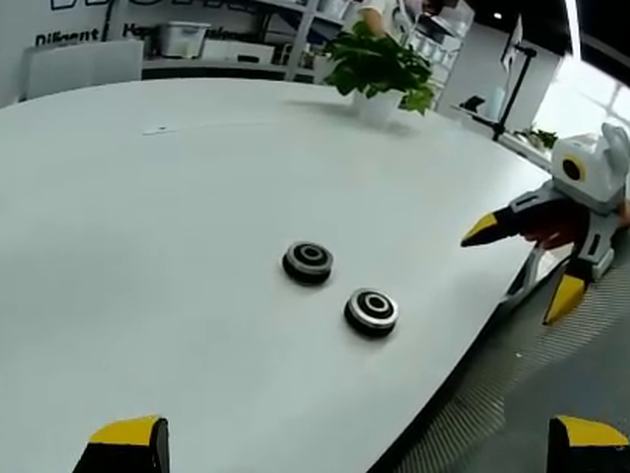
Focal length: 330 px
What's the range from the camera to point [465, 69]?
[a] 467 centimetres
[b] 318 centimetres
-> a
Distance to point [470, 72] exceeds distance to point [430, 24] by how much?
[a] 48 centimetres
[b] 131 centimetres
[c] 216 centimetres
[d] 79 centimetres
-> b
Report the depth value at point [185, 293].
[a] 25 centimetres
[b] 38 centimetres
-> a
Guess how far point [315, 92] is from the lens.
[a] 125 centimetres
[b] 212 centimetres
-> a
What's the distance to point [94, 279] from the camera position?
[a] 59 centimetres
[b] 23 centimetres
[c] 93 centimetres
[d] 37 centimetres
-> b
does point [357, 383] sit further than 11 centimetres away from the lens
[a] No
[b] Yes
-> b
